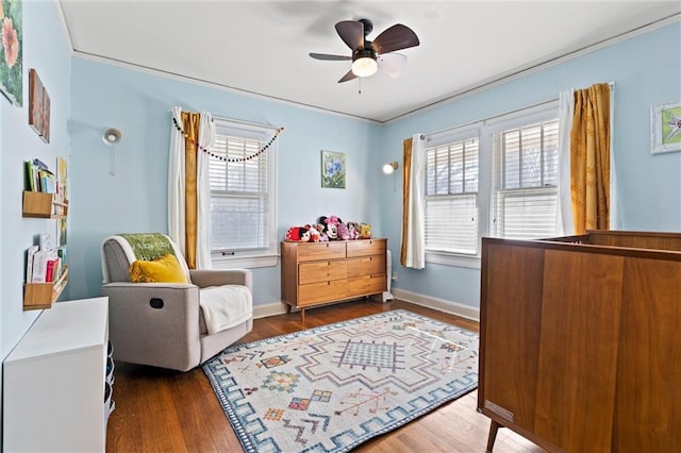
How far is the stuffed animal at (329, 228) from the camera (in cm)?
395.7
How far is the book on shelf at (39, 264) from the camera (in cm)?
148.9
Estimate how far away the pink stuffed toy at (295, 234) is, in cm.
367.8
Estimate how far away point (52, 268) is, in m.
1.556
